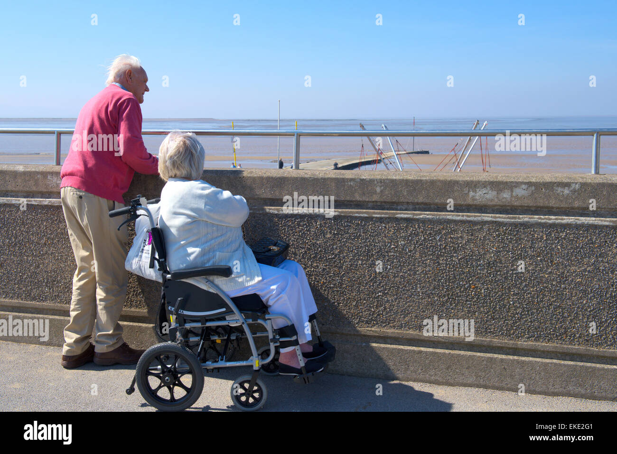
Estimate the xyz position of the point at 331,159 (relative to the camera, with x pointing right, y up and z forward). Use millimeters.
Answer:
(819, 2365, 18266)

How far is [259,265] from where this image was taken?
3.14 meters

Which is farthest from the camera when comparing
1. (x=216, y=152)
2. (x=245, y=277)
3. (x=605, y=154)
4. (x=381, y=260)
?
(x=216, y=152)

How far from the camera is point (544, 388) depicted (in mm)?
3461

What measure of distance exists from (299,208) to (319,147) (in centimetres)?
2585

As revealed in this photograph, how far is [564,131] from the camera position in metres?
3.37

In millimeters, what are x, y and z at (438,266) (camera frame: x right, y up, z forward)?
(871, -267, 3516)

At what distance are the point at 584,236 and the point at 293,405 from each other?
83.4 inches

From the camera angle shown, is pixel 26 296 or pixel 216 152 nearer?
pixel 26 296

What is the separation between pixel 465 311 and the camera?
352 centimetres

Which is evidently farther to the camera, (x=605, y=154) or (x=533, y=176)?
(x=605, y=154)

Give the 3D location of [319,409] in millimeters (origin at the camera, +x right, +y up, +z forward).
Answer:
(70, -1148, 3303)

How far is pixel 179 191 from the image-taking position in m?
3.03

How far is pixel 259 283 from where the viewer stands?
10.1 feet

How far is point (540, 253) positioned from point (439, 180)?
789mm

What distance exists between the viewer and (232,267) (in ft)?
10.1

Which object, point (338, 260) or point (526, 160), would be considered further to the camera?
point (526, 160)

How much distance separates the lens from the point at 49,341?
4309 mm

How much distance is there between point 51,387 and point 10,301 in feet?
3.88

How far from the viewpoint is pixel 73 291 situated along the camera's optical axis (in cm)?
381

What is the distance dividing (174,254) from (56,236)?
163cm

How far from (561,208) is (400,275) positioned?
1.11m

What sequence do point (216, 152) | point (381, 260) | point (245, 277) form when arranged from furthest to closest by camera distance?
1. point (216, 152)
2. point (381, 260)
3. point (245, 277)
